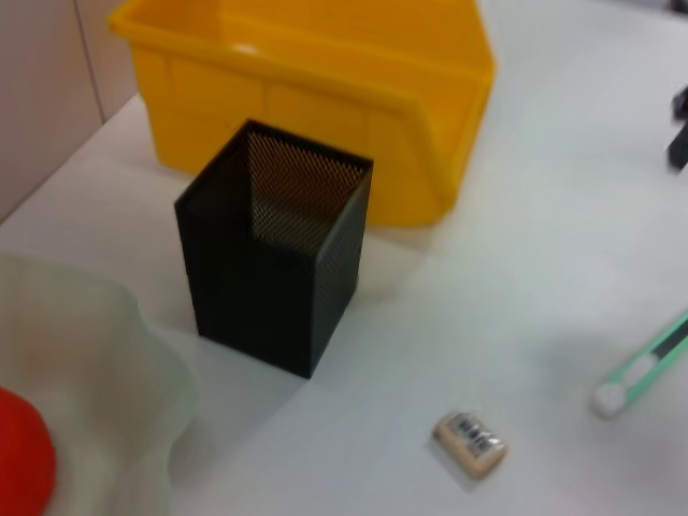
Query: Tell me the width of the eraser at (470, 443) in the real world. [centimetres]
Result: 2.4 centimetres
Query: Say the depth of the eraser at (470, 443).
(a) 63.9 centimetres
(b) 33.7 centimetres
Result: (b) 33.7 centimetres
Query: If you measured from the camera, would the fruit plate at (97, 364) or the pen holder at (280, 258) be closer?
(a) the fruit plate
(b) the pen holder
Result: (b) the pen holder
